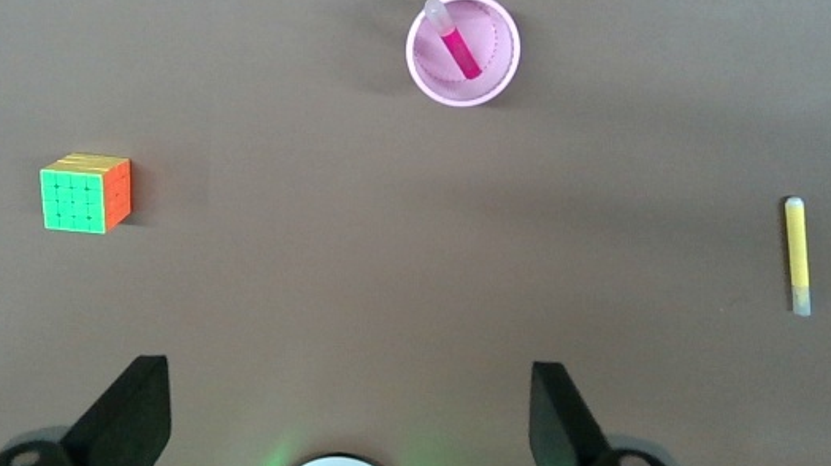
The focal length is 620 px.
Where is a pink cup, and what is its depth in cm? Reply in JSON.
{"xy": [487, 27], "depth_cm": 56.7}
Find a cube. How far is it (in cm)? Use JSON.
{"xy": [86, 189], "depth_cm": 57.0}
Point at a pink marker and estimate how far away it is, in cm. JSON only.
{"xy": [438, 16], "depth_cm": 47.1}
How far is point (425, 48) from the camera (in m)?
0.58
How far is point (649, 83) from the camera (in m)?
0.59
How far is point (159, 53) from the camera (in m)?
0.59
